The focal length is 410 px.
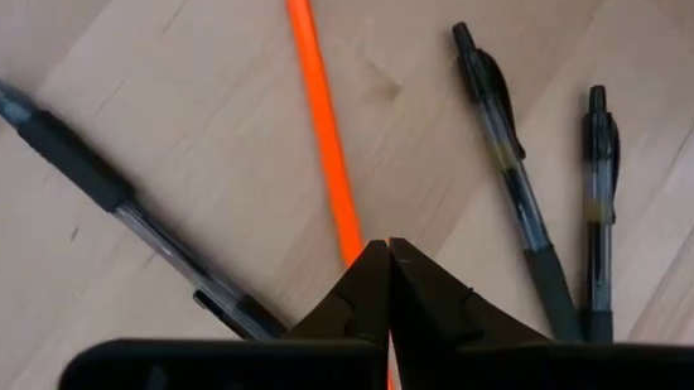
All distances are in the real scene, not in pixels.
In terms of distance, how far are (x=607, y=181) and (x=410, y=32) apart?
0.318 feet

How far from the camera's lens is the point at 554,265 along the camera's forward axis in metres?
0.15

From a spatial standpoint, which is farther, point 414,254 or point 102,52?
point 102,52

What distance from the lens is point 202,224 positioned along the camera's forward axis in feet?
0.44

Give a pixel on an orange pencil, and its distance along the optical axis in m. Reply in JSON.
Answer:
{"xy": [323, 120], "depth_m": 0.139}

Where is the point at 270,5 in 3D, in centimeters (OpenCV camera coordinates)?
(-2.6, -6.4, 13.7)

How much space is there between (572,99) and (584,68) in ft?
0.04

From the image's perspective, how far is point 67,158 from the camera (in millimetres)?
119

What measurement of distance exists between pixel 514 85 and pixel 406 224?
69mm

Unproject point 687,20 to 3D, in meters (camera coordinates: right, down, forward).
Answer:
(0.145, -0.074, 0.175)

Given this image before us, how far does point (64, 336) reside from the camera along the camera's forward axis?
0.13 metres

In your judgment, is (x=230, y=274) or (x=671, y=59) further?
(x=671, y=59)

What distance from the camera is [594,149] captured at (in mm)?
161

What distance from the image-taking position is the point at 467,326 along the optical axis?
0.06m

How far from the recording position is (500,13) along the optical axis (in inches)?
6.12

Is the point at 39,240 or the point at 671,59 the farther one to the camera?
the point at 671,59

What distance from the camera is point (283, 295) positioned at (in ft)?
0.46
